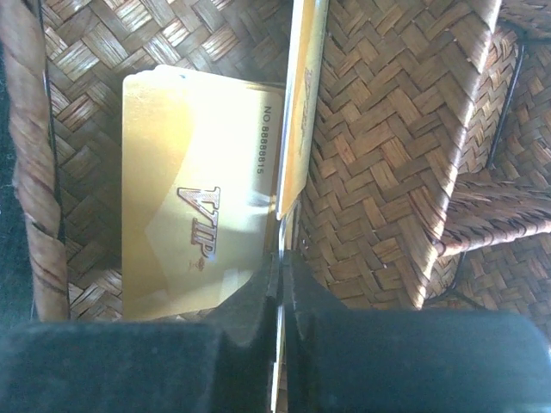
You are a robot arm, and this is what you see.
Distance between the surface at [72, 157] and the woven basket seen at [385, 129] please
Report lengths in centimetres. approx. 11.1cm
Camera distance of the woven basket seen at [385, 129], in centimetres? approx. 13.5cm
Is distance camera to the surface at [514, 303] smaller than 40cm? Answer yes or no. yes
